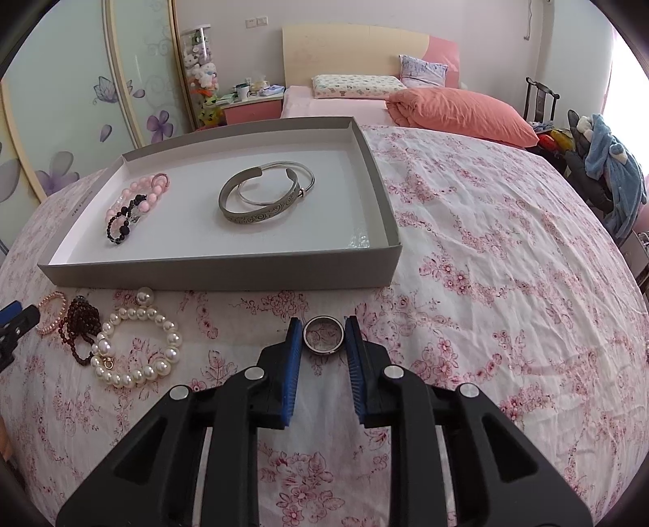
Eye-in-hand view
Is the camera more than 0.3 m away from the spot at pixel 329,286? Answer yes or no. No.
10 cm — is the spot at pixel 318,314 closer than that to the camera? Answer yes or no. No.
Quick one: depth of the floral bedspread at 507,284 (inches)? Roughly 6 in.
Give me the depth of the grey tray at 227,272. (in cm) Roughly 12 cm.
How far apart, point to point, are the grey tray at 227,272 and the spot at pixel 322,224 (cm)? Roughly 8 cm.
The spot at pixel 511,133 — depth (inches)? Roughly 31 in.
